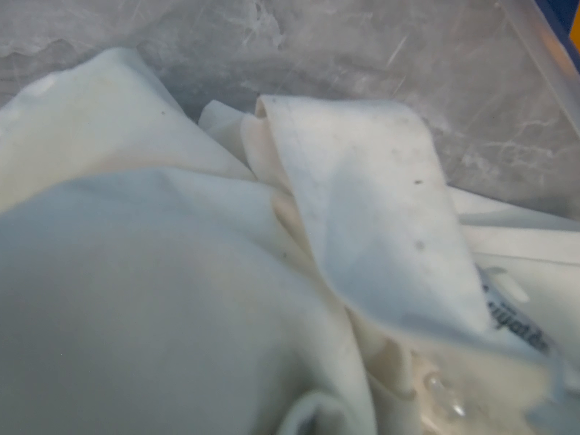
How much distance separates the camera from the point at (253, 87) (cm)? Return JSON.

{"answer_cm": 11.6}

How much distance separates the camera from the point at (415, 33) (cm)? Return JSON.

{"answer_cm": 11.2}

How much distance separates the camera from the point at (302, 350) (cm)? Return JSON.

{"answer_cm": 6.5}

How much distance separates the camera from the point at (467, 69) (cm)? Return JSON.

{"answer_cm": 11.1}

How much distance separates the camera from the point at (485, 194) (cm)? Return JSON.

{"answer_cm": 11.2}

How much distance separates the camera from the point at (428, 58) (cm)? Return JSON.

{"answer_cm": 11.2}

